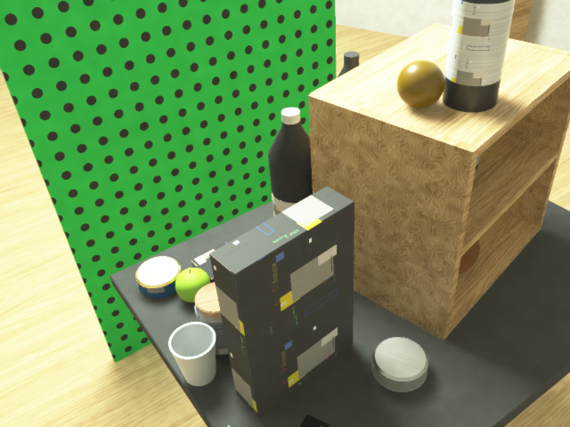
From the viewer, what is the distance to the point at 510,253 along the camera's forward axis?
1.079 metres

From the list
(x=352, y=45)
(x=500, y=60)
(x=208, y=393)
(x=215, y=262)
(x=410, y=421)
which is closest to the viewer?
(x=215, y=262)

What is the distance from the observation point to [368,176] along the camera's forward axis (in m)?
0.877

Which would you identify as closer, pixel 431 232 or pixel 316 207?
pixel 316 207

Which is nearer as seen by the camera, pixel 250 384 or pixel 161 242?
pixel 250 384

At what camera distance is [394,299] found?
979mm

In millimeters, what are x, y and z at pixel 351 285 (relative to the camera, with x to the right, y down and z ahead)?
(100, 108, 865)

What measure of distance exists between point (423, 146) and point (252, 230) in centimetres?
25.7

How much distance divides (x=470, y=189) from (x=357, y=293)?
34.5cm

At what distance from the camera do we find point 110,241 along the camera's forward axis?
1513 mm

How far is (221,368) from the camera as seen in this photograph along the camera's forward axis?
3.053 feet

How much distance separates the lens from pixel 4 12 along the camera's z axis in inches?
43.94

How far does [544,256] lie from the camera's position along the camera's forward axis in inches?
42.81

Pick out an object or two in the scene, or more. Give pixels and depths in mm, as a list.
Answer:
- ball (420,84): 781 mm
- box (288,296): 768 mm

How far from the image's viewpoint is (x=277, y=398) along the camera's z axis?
2.842ft

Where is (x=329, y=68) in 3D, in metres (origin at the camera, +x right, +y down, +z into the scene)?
(0.127, -0.420, 1.664)

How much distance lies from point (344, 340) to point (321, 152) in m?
0.304

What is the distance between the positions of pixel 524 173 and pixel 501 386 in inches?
14.09
